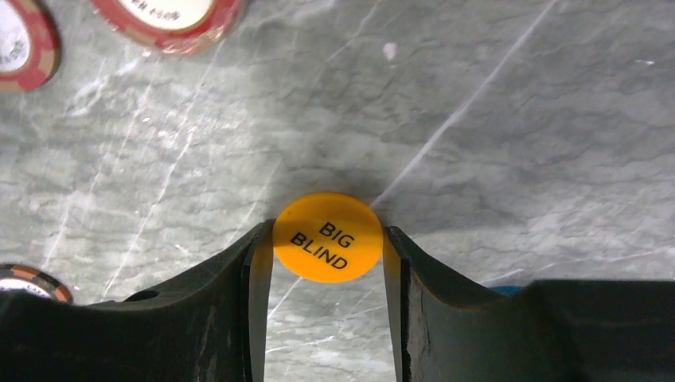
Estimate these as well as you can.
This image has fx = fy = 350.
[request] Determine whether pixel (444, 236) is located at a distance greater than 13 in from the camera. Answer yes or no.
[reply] No.
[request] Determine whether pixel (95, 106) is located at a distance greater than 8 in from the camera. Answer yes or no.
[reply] No.
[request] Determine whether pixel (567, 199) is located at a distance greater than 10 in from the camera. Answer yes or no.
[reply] No.
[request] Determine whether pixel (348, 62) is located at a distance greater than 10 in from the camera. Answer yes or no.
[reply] No.
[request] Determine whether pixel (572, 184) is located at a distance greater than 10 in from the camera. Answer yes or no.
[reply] No.
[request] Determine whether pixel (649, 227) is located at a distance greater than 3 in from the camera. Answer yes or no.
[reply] Yes.
